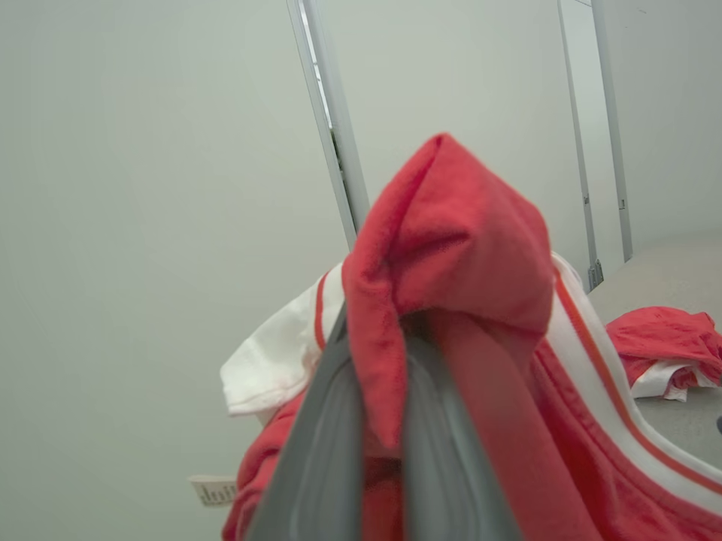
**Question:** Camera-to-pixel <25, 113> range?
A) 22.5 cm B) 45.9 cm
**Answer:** B)

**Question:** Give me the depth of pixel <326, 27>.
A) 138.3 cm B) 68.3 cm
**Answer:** B)

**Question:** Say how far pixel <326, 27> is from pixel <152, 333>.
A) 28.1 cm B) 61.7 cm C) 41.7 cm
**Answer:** B)

